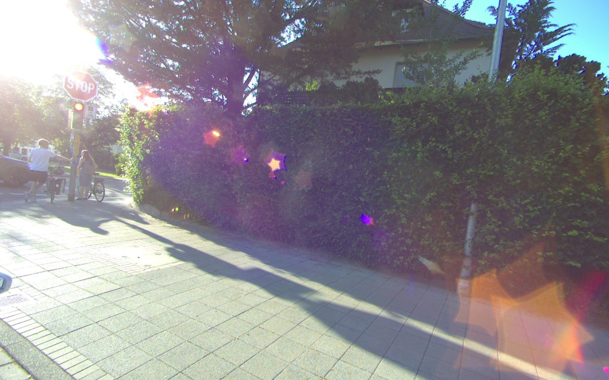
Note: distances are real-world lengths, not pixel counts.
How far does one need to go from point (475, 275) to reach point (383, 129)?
2660 mm

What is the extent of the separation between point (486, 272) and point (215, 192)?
18.6 ft

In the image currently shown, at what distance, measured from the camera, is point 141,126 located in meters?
8.82

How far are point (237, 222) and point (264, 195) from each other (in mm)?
1144

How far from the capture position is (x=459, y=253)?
479cm

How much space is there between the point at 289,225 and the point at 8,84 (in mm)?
32579

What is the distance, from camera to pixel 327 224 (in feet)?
19.9

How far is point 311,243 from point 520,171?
3.68m

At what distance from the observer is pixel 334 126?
5.78m

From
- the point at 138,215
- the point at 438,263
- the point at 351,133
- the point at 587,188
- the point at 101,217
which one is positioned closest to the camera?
the point at 587,188

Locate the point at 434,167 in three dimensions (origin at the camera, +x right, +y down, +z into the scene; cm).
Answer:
(202, -47, 492)

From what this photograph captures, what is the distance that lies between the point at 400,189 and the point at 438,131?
3.44 ft

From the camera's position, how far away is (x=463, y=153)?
4729 millimetres

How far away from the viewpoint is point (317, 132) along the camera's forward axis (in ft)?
19.5

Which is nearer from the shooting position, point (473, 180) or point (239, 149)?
point (473, 180)

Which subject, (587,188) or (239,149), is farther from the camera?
(239,149)

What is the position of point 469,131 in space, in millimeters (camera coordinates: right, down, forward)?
(2465, -975, 4721)

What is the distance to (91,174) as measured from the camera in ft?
34.9

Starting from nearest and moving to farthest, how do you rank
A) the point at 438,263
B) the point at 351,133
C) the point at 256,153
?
the point at 438,263 < the point at 351,133 < the point at 256,153

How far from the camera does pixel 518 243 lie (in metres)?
4.43

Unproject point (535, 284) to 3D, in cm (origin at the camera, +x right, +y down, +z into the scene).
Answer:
(329, 118, 449)

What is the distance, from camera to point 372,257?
5.60 meters

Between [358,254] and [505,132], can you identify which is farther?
[358,254]
